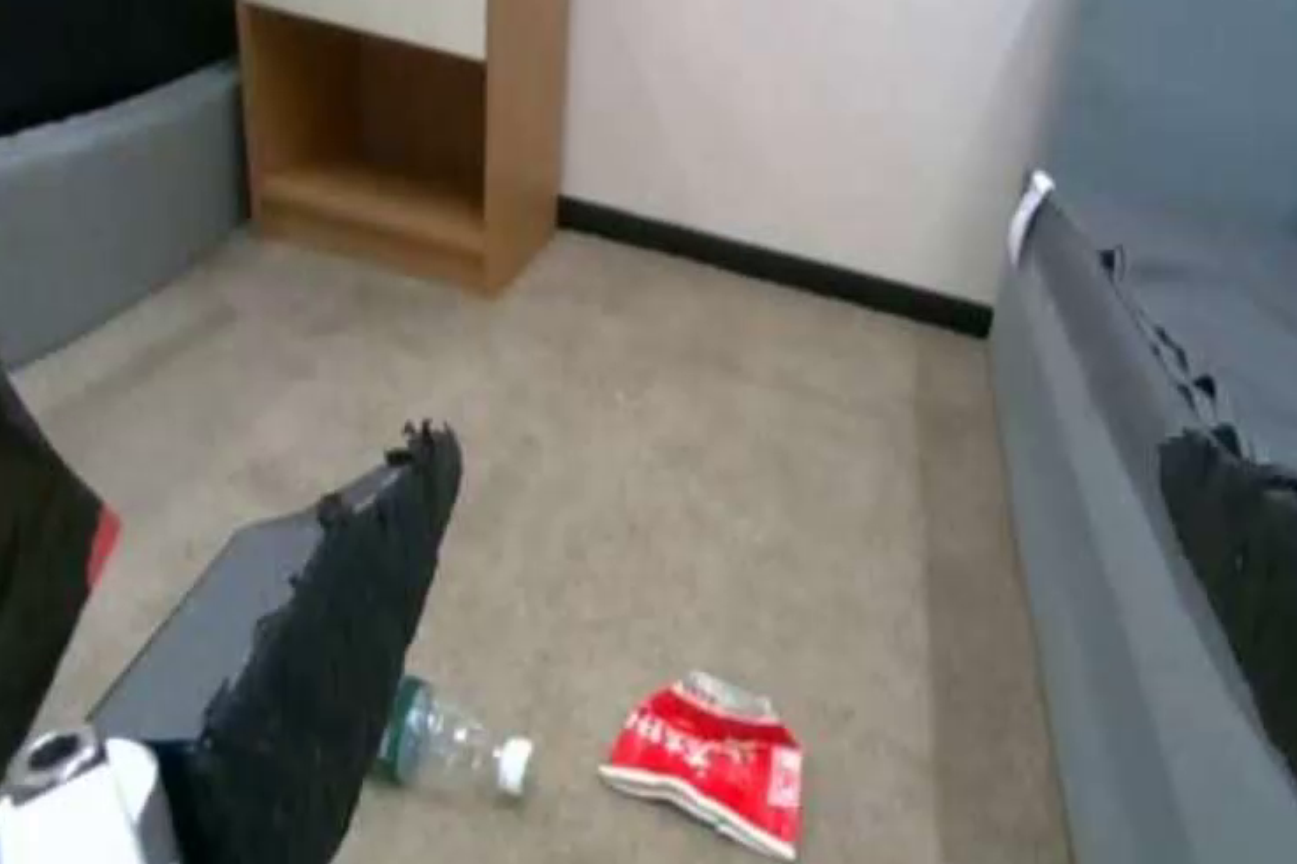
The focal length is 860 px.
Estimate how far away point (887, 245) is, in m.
1.56
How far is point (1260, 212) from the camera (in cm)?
126.3
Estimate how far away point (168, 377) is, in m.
1.03
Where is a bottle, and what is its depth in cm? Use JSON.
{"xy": [435, 745], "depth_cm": 68.1}
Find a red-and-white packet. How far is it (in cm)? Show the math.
Position in the image: (704, 745)
Opposite edges: (628, 717), (801, 792)
Size in pixels = √((801 - 628)² + (792 - 717)²) = 189 px
Actual size ≈ 15.6 cm
Depth = focal length × actual size / size in pixels = 860 × 15.6 / 189 = 71.0 cm
